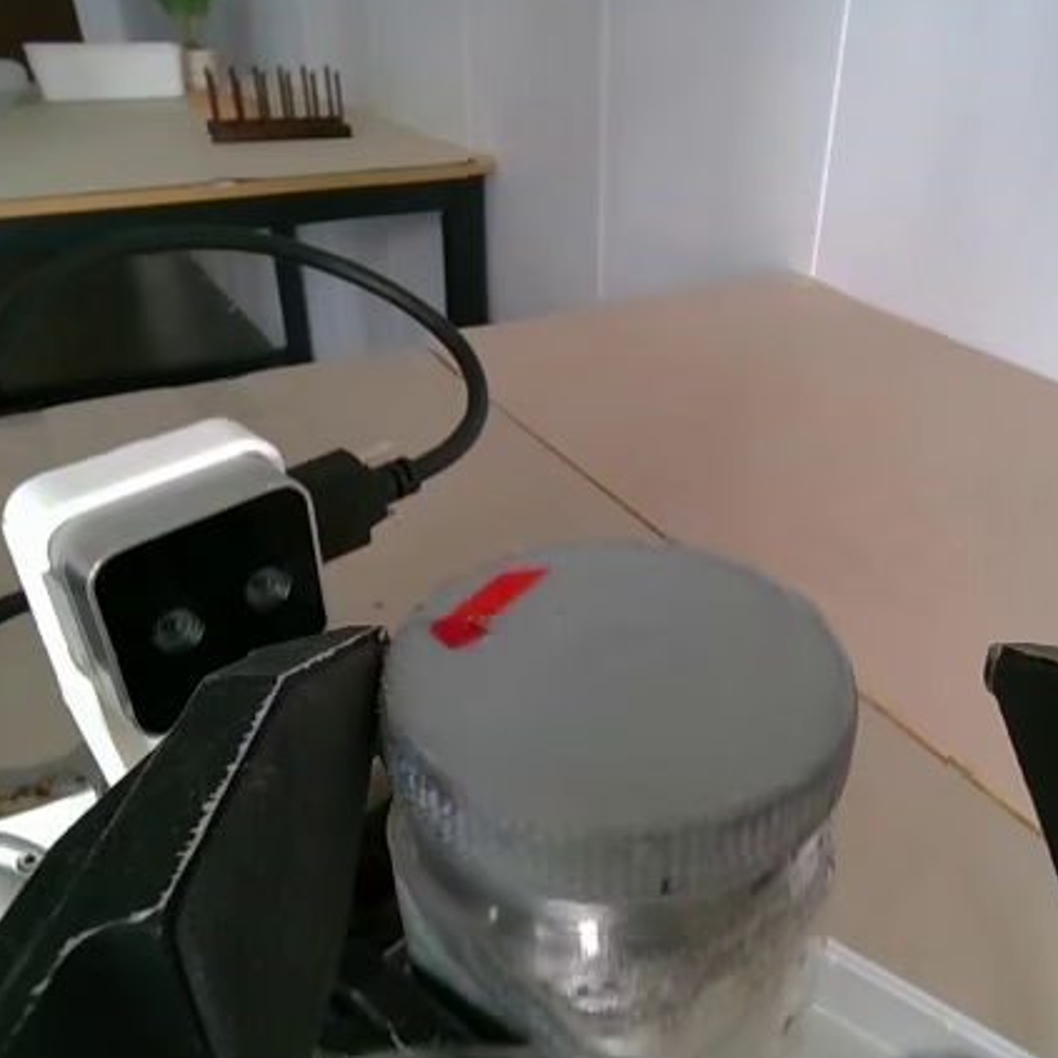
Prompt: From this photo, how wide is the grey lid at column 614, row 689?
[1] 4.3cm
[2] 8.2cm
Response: 1

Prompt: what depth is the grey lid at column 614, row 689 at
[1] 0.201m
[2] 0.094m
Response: 2

